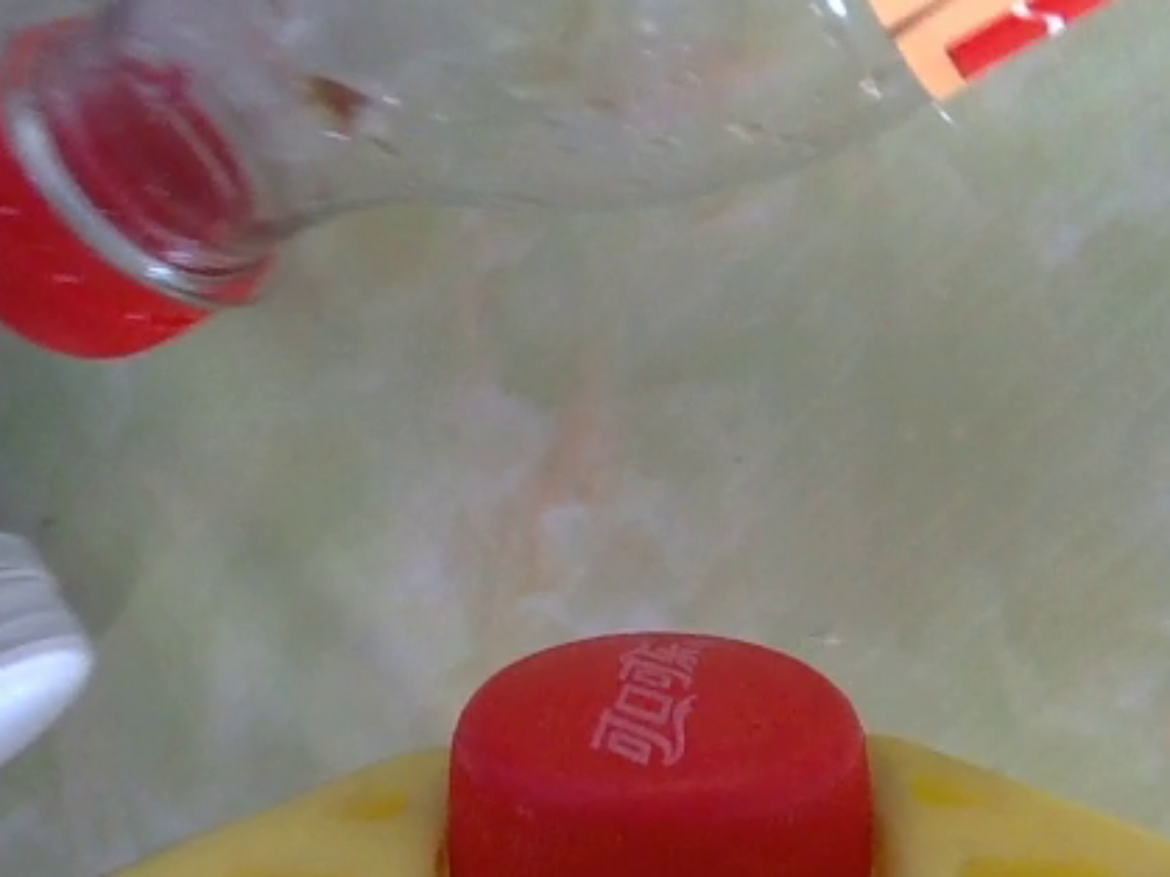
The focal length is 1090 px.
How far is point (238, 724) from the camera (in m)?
0.149
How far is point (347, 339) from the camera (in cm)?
13.6
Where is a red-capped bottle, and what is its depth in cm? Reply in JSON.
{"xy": [660, 808], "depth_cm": 6.7}
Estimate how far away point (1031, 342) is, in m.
0.105
